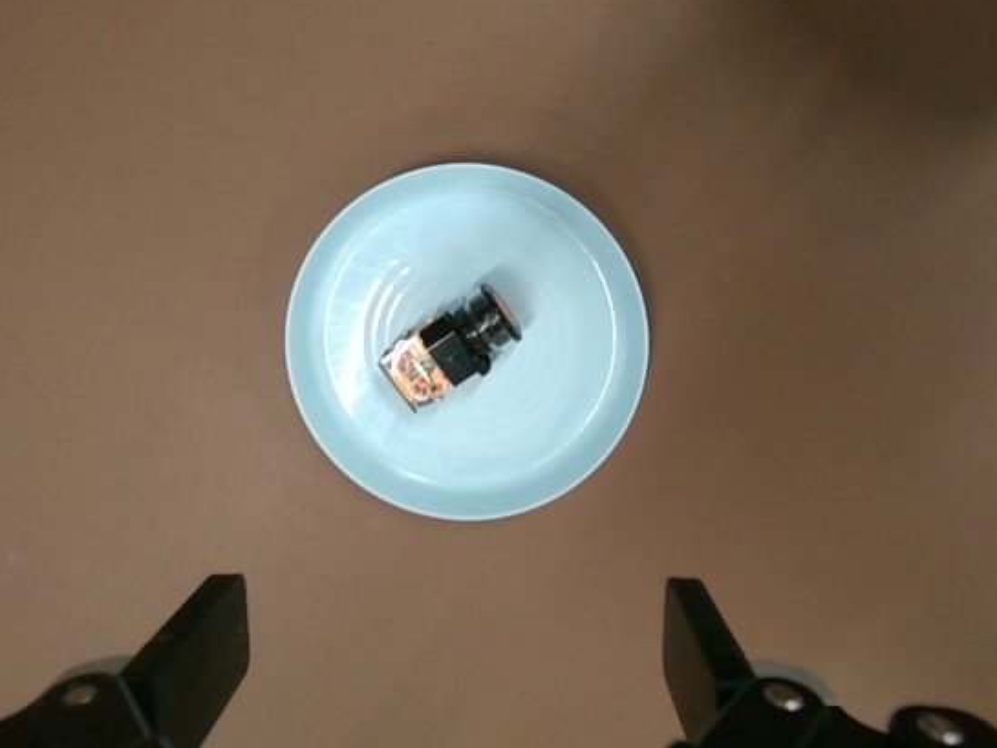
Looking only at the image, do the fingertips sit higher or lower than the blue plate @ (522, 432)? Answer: Lower.
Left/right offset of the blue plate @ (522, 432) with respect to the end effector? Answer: Right 0.021 m.
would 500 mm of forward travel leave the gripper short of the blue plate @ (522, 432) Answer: No.
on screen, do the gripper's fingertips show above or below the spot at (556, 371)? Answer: Below.
